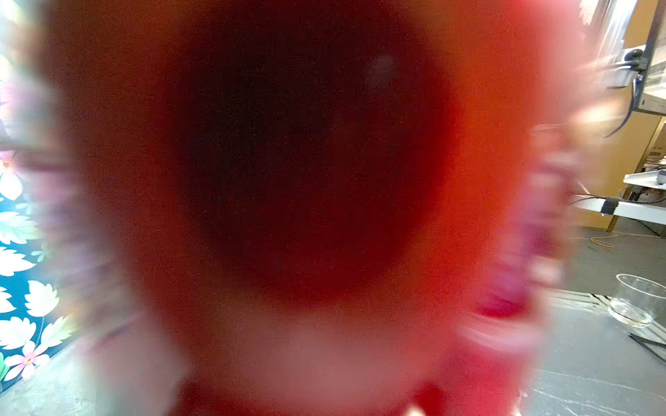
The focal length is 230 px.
Input: Given 20cm, is the point at 83,302 nearer the camera than that?
A: No
B: Yes
Output: B: Yes
